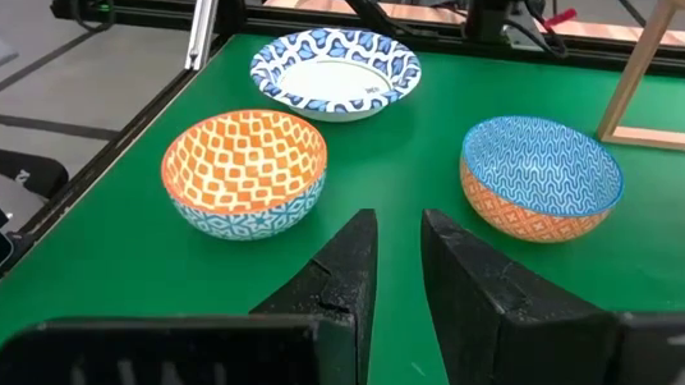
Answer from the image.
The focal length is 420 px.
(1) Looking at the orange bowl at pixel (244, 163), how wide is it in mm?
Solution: Approximately 111 mm.
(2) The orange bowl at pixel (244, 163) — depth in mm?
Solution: Approximately 360 mm.
